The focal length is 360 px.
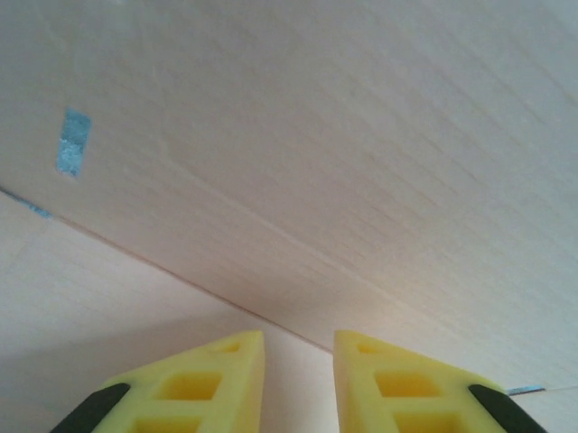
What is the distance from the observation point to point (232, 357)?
7.4 centimetres

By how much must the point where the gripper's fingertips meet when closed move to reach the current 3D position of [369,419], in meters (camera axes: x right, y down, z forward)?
(0.010, -0.004, -0.039)

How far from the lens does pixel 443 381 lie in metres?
0.064

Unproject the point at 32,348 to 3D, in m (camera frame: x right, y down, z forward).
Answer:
(-0.060, 0.030, 0.080)

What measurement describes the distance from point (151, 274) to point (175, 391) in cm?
4.0

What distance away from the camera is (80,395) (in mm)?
81

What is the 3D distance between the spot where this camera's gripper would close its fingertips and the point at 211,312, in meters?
0.029

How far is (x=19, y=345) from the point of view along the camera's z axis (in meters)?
0.079

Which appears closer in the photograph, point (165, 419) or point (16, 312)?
point (165, 419)

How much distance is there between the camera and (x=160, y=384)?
0.211ft

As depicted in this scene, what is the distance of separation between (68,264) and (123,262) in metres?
0.013

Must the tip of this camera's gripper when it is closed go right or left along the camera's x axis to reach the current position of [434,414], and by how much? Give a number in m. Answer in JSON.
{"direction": "right", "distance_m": 0.022}

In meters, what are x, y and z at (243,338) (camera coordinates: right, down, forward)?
(-0.012, 0.029, 0.083)

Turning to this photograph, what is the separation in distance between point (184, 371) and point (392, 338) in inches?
2.53

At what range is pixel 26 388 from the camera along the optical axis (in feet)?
0.252

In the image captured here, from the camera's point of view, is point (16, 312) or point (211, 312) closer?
point (16, 312)

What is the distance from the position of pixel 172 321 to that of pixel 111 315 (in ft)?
0.051

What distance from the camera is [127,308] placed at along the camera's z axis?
9.4 cm

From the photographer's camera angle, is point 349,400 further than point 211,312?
No

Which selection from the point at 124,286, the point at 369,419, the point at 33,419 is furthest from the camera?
the point at 124,286

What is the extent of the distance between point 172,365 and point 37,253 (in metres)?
0.049

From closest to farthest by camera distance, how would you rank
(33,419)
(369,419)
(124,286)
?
(369,419) → (33,419) → (124,286)

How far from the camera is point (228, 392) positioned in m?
0.061

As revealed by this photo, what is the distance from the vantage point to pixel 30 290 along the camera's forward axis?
8.5 centimetres

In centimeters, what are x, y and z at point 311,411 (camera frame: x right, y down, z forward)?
(0.5, 5.9, 10.6)

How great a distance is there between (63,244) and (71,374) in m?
0.033
